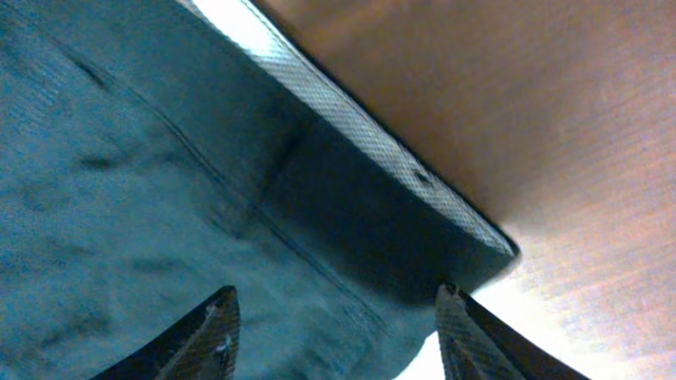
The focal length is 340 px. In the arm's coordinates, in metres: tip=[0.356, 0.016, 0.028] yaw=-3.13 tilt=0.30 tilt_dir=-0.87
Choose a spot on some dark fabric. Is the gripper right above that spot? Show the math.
Dark fabric: pixel (186, 188)
Where the gripper would land: (354, 259)
Offset right in the picture ≈ -0.069 m
Offset up in the picture ≈ 0.026 m
Picture right, in the arm's axes = (cos(yaw), sin(yaw)) = (cos(-3.13), sin(-3.13)) = (-1.000, -0.012)
Picture up, in the arm's axes = (-sin(yaw), cos(yaw)) = (0.012, -1.000)
Move = offset right * picture right + offset up * picture up = -0.069 * (-1.000, -0.012) + 0.026 * (0.012, -1.000) = (0.069, -0.025) m
New position = tip + move = (0.356, 0.016) + (0.069, -0.025) = (0.425, -0.009) m
Length of the move = sqrt(0.069^2 + (-0.025)^2) = 0.073 m
Lined up (within 0.02 m)? 0.073 >= 0.02, so no
